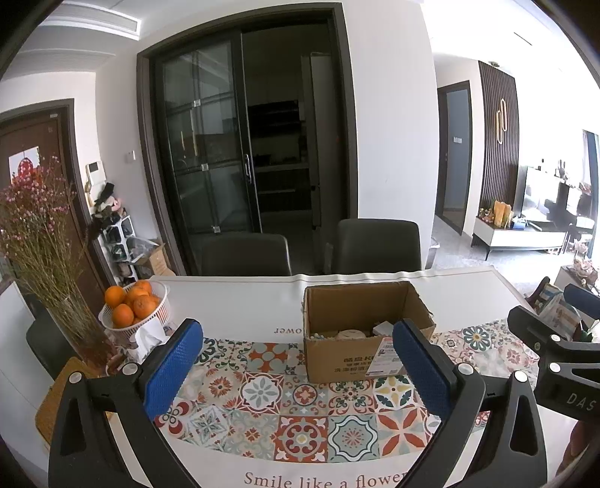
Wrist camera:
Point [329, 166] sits 5.3 feet from the camera.
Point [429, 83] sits 3.4 feet from the camera.
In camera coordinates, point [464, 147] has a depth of 8.9 feet.
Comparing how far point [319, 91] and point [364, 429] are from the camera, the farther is point [319, 91].
